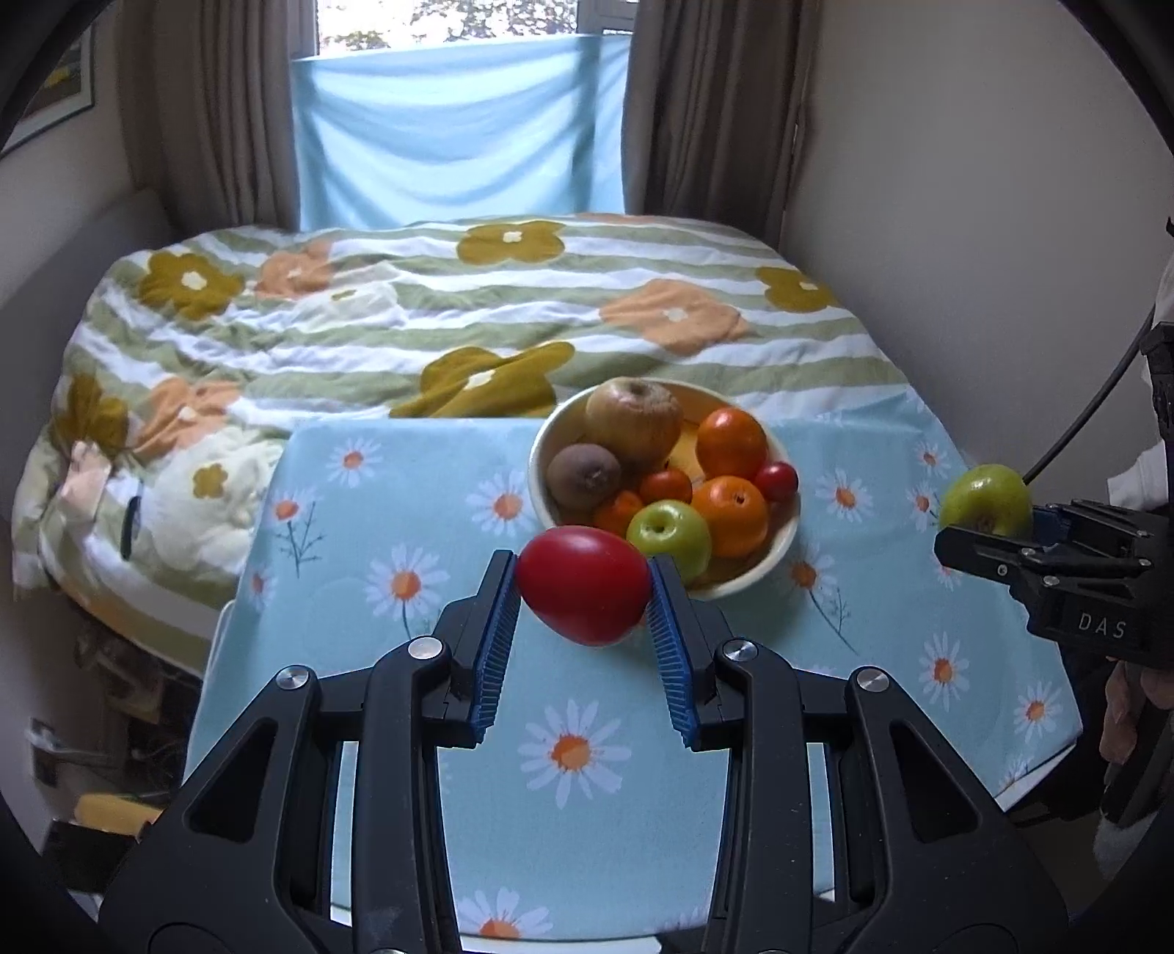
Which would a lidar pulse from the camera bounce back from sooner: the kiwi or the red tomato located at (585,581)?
the red tomato
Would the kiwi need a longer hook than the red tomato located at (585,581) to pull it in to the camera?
yes
